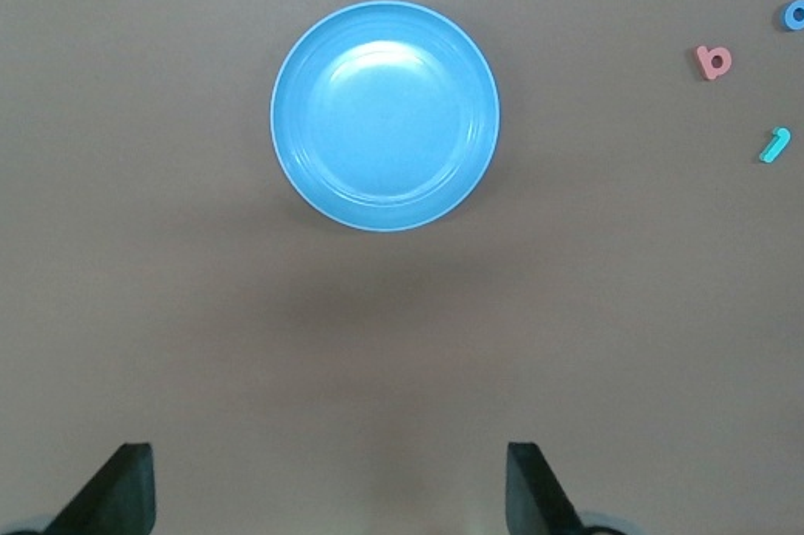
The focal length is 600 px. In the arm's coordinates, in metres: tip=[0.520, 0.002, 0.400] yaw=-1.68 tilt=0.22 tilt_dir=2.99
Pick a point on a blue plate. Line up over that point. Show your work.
Blue plate: pixel (384, 98)
Where the gripper would land: (360, 165)
Error right in the picture ≈ 0.023 m
Error up in the picture ≈ 0.059 m
Picture right, in the arm's axes = (cos(yaw), sin(yaw)) = (cos(-1.68), sin(-1.68)) = (-0.109, -0.994)
Picture up, in the arm's axes = (-sin(yaw), cos(yaw)) = (0.994, -0.109)
Move = error right × picture right + error up × picture up = 0.023 × (-0.109, -0.994) + 0.059 × (0.994, -0.109) = (0.056, -0.029) m
Goal = tip + move = (0.520, 0.002) + (0.056, -0.029) = (0.576, -0.027) m
Length of the move = √(0.056² + (-0.029)²) = 0.063 m
Lined up to begin with (within 0.02 m)? 0.063 ≥ 0.02, so no
